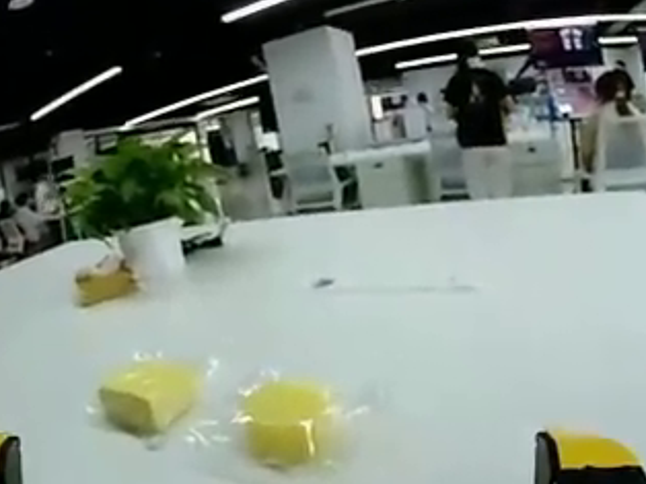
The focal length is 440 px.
Q1. The green plant width? No need to be exact. Tell me briefly.
A1. The breadth of the green plant is about 185 millimeters.

Q2. Give me the direct distance from the green plant located at (142, 184) to the yellow silicone block located at (147, 396). No need to be exact. Answer in a sentence.
A2. The segment joining the green plant located at (142, 184) and the yellow silicone block located at (147, 396) has a length of 611 millimeters.

